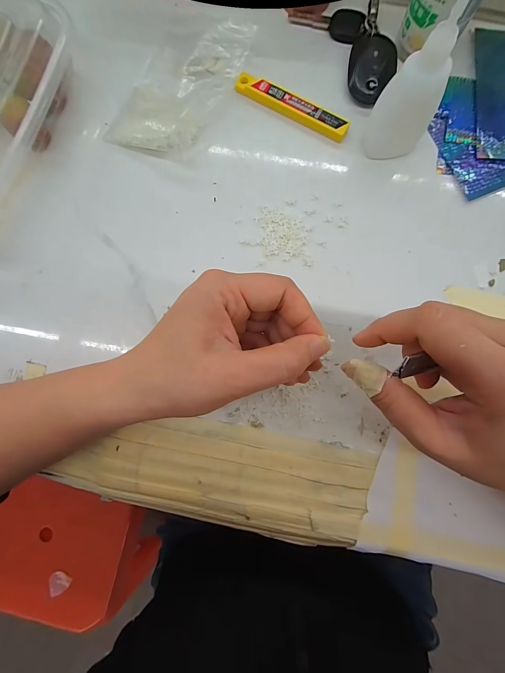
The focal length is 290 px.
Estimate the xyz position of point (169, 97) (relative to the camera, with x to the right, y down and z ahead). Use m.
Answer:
(-0.069, -0.199, 0.244)

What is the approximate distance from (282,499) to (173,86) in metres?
0.339

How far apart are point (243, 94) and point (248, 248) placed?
5.26 inches

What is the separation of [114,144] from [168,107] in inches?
2.18

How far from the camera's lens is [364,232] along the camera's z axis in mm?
235

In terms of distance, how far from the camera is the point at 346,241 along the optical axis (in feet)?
0.770

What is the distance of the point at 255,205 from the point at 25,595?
675mm

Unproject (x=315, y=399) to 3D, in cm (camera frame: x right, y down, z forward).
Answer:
(4.7, 4.7, 22.0)

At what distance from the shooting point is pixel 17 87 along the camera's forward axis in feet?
0.713

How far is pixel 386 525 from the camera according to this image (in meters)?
0.204

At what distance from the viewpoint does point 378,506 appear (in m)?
0.206

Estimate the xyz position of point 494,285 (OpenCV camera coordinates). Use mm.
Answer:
(187, -39, 226)

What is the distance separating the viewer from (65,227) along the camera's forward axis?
0.240 metres

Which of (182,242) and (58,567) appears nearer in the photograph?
(182,242)

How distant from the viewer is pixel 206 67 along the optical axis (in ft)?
0.813

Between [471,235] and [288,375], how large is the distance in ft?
0.670

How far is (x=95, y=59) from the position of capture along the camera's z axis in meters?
0.262

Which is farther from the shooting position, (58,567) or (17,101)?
(58,567)

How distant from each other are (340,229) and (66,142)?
24.3cm

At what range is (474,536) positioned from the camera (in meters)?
0.211

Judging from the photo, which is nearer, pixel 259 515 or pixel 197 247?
pixel 259 515

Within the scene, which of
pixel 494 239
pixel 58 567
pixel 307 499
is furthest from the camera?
pixel 58 567

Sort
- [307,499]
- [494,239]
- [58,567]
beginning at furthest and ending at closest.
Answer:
[58,567] > [494,239] > [307,499]
